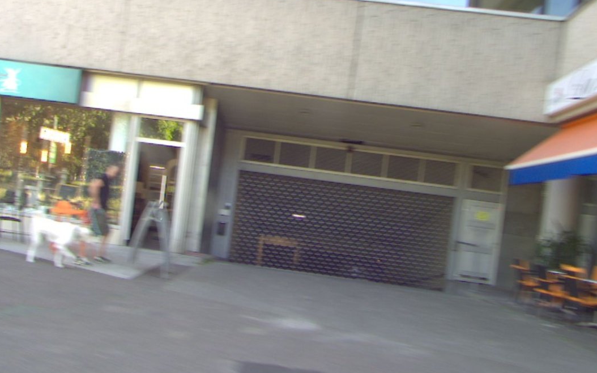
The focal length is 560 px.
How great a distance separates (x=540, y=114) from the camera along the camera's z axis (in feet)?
36.9

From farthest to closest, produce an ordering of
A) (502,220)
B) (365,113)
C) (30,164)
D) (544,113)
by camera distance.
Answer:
(30,164) > (502,220) > (365,113) > (544,113)

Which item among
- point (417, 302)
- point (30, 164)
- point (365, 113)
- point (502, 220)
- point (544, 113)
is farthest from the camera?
point (30, 164)

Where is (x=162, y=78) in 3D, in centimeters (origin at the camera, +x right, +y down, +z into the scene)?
(-278, -211, 1142)

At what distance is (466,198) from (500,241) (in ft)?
4.36

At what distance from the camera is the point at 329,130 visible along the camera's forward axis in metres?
13.7

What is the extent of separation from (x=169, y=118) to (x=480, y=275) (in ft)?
27.7

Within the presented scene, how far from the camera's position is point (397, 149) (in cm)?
1448

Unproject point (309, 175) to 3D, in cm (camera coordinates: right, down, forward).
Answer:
(27, -26, 1439)

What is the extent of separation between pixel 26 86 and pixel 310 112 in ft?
19.7

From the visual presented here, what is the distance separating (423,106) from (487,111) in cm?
124

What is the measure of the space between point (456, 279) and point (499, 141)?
3.52 m

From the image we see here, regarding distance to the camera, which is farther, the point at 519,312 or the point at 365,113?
the point at 365,113

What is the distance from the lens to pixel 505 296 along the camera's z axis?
12126 mm

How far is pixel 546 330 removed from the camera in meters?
8.15

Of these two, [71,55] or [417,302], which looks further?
[71,55]

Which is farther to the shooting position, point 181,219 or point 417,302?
point 181,219

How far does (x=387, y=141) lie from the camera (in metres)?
14.0

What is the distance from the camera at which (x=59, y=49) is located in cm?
1147

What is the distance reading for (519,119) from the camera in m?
11.3

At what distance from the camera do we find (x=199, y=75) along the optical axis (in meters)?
11.4

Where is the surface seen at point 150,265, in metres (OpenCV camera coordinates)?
(-2.66, 1.36, 9.83)

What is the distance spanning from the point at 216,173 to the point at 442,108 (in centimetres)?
562
